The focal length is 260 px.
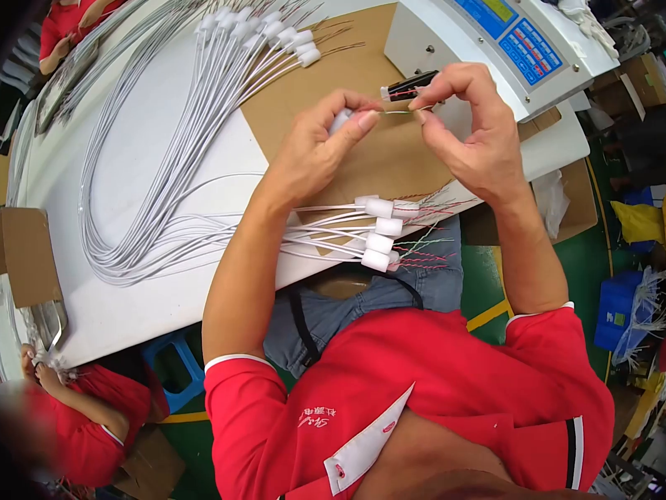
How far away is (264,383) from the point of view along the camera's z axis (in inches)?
10.82

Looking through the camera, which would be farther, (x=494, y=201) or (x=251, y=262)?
(x=251, y=262)

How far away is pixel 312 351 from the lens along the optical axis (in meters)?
0.475

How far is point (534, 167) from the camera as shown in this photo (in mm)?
334

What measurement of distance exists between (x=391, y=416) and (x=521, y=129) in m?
0.499

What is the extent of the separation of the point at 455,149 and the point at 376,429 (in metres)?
0.246

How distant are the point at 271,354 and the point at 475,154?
0.511m

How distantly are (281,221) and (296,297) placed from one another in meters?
0.288

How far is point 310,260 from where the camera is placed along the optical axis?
1.162ft

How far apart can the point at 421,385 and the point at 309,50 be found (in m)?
0.494

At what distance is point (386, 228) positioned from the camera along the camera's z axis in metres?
0.312

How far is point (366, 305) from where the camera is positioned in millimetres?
500

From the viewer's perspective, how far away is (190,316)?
362 millimetres

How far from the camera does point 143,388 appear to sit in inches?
25.86

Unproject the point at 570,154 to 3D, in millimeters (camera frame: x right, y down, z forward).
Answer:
(495, -201, 331)

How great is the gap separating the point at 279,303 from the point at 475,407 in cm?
41.4

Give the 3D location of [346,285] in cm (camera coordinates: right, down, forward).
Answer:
(3.3, 9.0, 63.7)

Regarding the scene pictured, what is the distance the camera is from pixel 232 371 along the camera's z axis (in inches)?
10.49

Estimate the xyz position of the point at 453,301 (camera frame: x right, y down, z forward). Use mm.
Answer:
(254, 109, 491)
